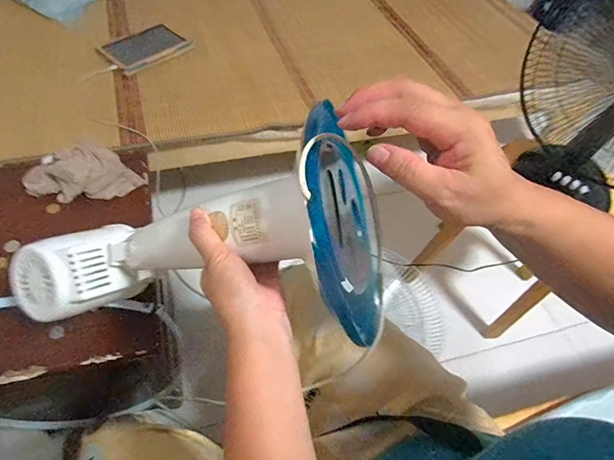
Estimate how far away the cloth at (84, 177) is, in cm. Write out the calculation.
Endpoints: (22, 184), (145, 175)
True size ≈ 21.6 cm
Size in the image = sqrt((145 - 22)^2 + (184 - 175)^2) = 123 px
Focal length ≈ 370 px
Depth = focal length * true size / size in the image = 370 * 21.6 / 123 = 65.0 cm
